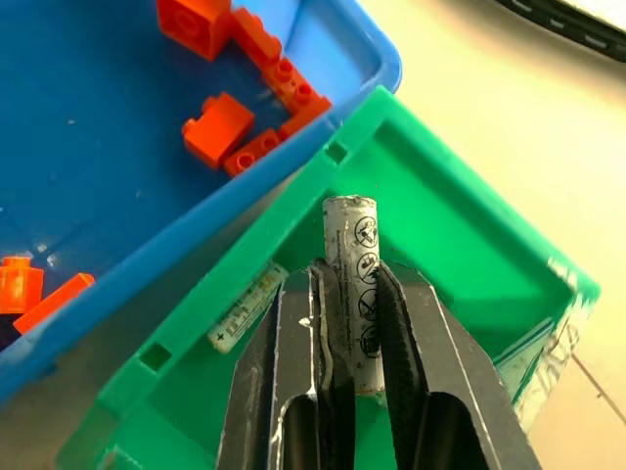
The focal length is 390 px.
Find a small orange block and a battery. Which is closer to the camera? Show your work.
Small orange block: at (211, 136), depth ≈ 18.3 cm
Battery: at (350, 219), depth ≈ 9.3 cm
Comparison: 9.3 < 18.3
Closer: battery
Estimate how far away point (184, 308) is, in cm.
11.2
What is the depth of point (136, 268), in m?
0.12
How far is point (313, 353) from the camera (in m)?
0.06
